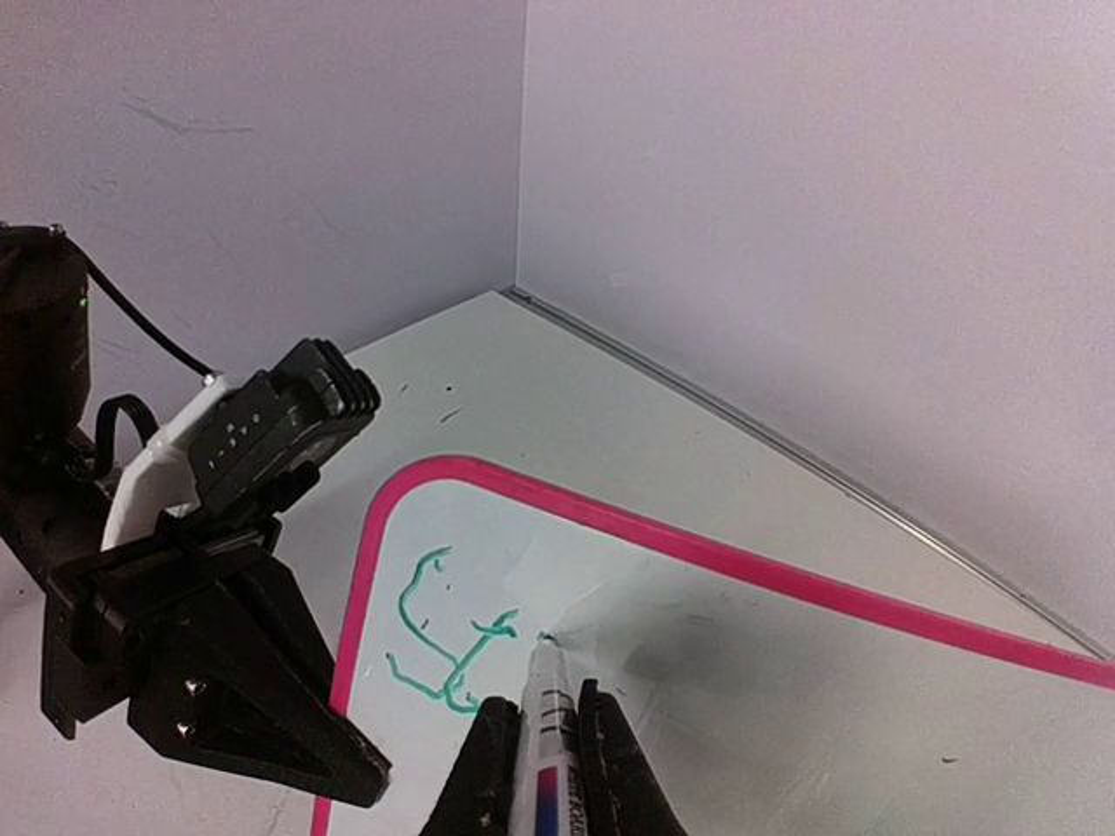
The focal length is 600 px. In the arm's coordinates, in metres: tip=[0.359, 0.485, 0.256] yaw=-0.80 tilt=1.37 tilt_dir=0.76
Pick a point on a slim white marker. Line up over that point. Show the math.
Slim white marker: at (542, 676)
Going straight down, the gripper lands at: (558, 719)
Offset right in the picture: about -0.002 m
Offset up in the picture: about 0.009 m
Picture right, in the arm's axes = (cos(yaw), sin(yaw)) = (cos(-0.80), sin(-0.80)) = (0.697, -0.717)
Picture up, in the arm's axes = (-sin(yaw), cos(yaw)) = (0.717, 0.697)
Move = offset right * picture right + offset up * picture up = -0.002 * (0.697, -0.717) + 0.009 * (0.717, 0.697) = (0.005, 0.008) m
Goal = tip + move = (0.359, 0.485) + (0.005, 0.008) = (0.364, 0.493) m
Length of the move = sqrt(0.005^2 + 0.008^2) = 0.009 m
Lined up already (within 0.02 m)? 0.009 < 0.02, so yes
